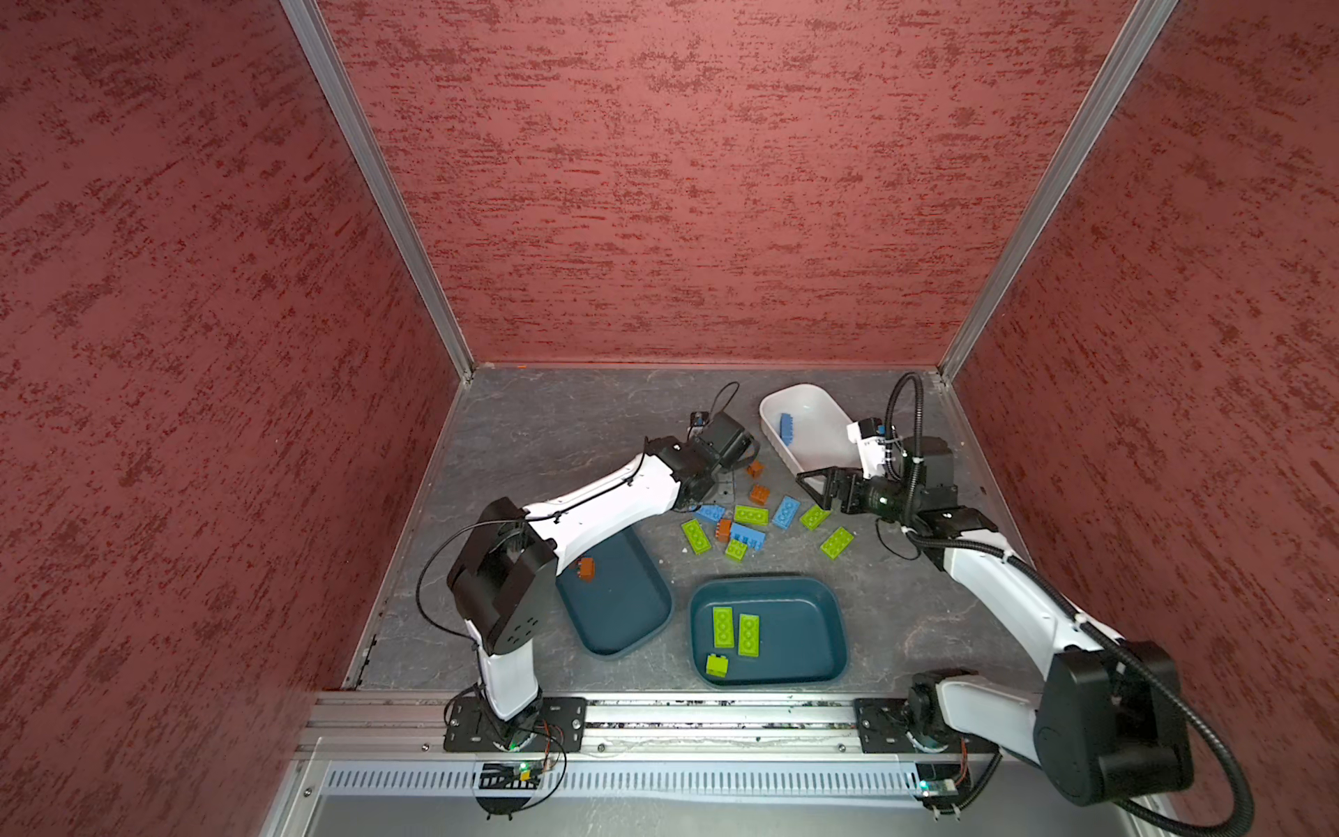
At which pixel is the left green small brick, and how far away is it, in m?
(715, 665), 0.787 m
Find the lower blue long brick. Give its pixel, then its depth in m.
(751, 538), 0.930 m
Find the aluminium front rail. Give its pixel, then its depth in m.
(360, 727), 0.759 m
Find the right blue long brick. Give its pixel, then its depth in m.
(789, 507), 0.997 m
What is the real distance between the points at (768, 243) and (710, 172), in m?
0.191
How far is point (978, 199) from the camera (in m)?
0.961
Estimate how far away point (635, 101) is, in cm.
81.7
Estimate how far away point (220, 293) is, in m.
0.610
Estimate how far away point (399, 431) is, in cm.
99.9
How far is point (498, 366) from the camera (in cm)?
127.0
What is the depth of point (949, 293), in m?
1.129
